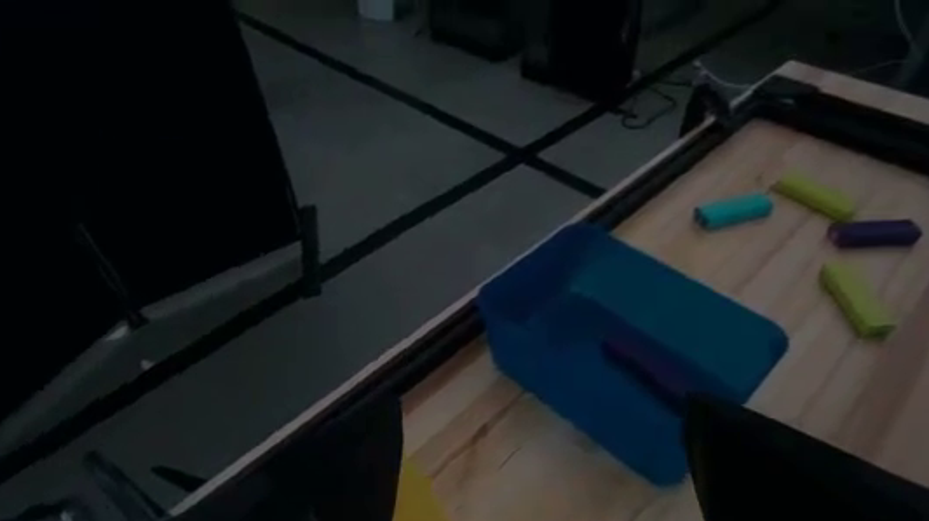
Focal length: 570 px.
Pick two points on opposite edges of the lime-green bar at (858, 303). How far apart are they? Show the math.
True span ≈ 8.1 cm
Edge pixels: (829, 261), (882, 337)
Span in pixels = √((882 - 829)² + (337 - 261)²) = 93 px
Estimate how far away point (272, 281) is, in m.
1.75
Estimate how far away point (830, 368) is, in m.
0.43
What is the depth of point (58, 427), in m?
1.40
